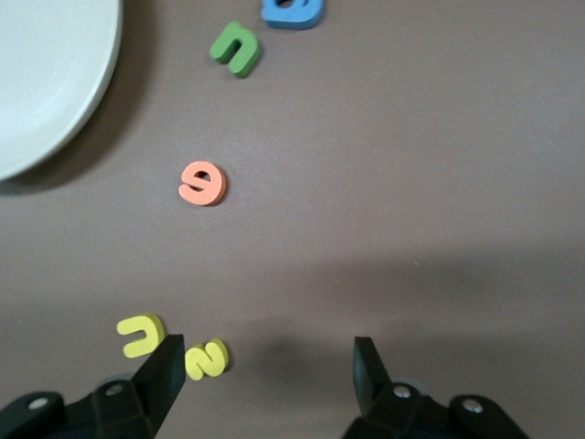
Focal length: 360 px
To centre the orange round letter, which direction would be productive to pan, right or left?
Left.
Swinging the camera left or right: which one points it more away from the orange round letter?
Right.
